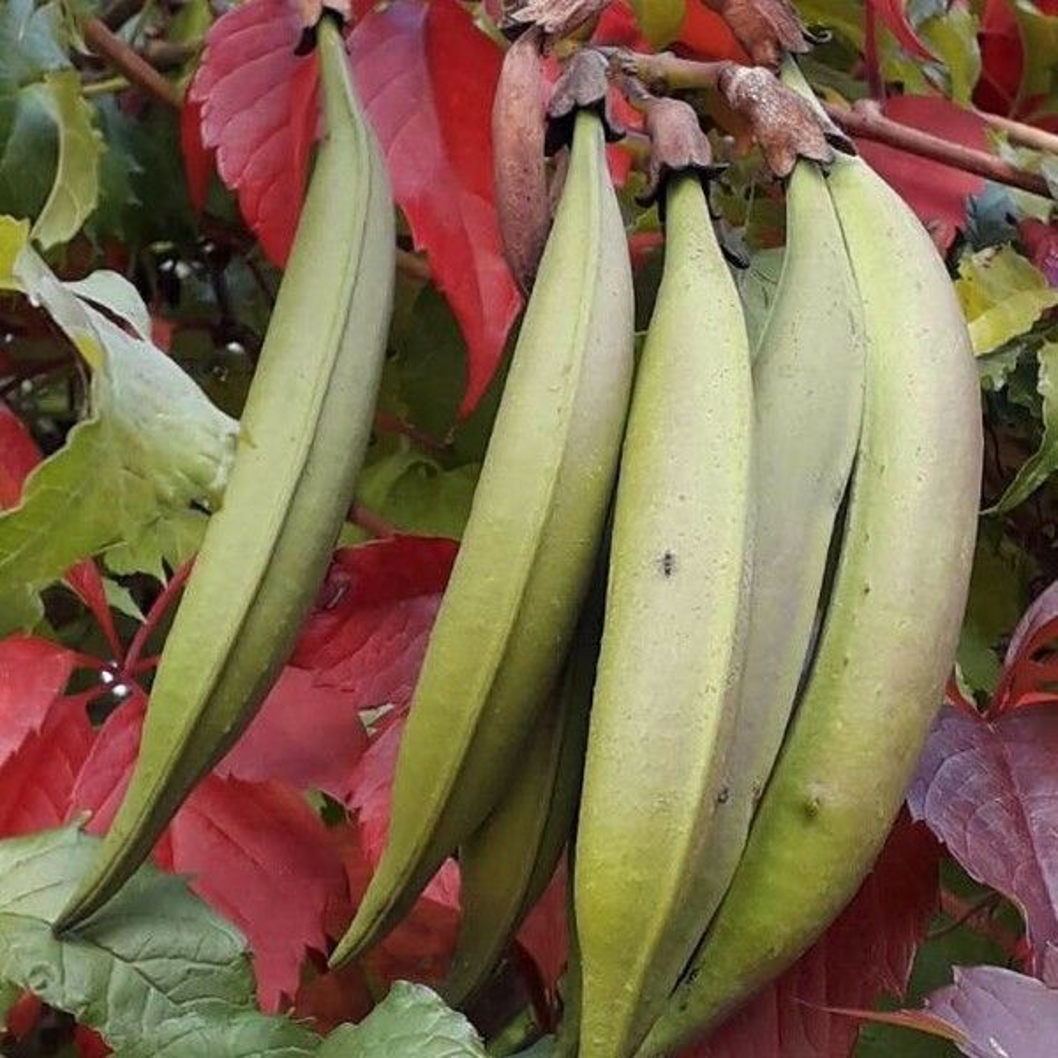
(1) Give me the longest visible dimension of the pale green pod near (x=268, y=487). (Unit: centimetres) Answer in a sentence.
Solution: The span of the pale green pod near (x=268, y=487) along its longest direction is 14.3 centimetres.
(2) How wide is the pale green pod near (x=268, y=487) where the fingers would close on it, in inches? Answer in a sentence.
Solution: Side to side, the width of the pale green pod near (x=268, y=487) is about 0.7 inches.
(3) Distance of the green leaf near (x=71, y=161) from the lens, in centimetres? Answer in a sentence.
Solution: From the viewpoint of this photo, the green leaf near (x=71, y=161) is 51.3 centimetres away.
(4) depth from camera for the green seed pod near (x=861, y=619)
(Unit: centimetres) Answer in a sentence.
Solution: The green seed pod near (x=861, y=619) appears at a camera distance of 36.2 centimetres.
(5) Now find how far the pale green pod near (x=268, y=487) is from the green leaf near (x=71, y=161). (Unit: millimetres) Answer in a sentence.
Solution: A string stretched from the green leaf near (x=71, y=161) to the pale green pod near (x=268, y=487) would measure 160 millimetres.
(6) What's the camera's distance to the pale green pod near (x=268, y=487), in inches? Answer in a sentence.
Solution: From where the picture was taken, the pale green pod near (x=268, y=487) is about 15.0 inches away.
